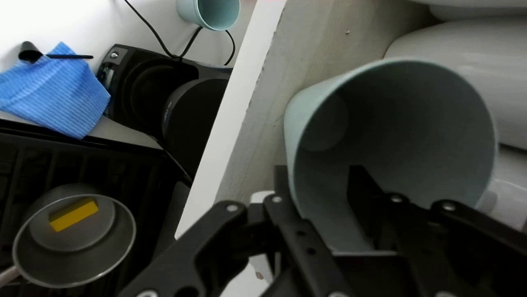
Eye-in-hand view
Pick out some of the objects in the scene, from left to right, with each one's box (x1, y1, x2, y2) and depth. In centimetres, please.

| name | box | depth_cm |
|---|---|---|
| blue cloth | [0, 42, 110, 139] | 57.0 |
| metal saucepan | [0, 184, 136, 288] | 63.4 |
| black gas stove | [0, 120, 188, 297] | 55.8 |
| black spoon | [18, 41, 93, 64] | 50.7 |
| yellow block | [49, 198, 98, 232] | 57.9 |
| black coffee machine | [97, 45, 232, 177] | 40.7 |
| white ceramic bowl | [385, 17, 527, 149] | 22.4 |
| white ceramic bowl | [430, 5, 527, 21] | 27.8 |

